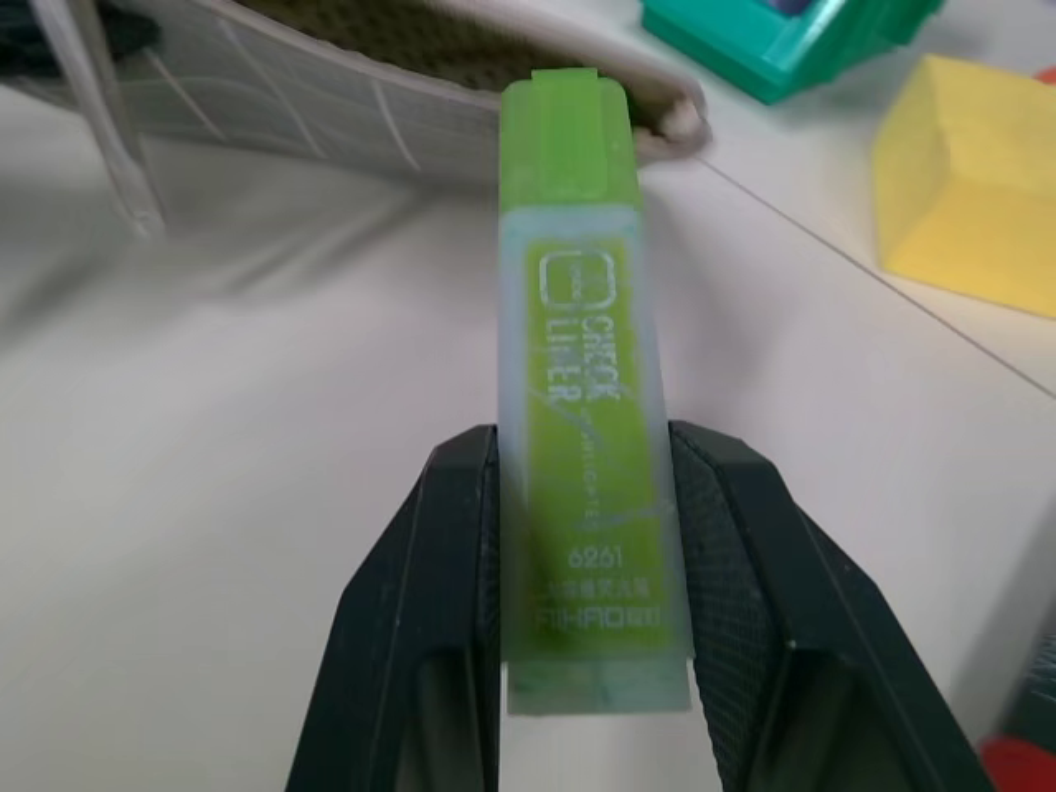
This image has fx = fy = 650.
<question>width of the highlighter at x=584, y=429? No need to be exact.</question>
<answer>1 inch</answer>
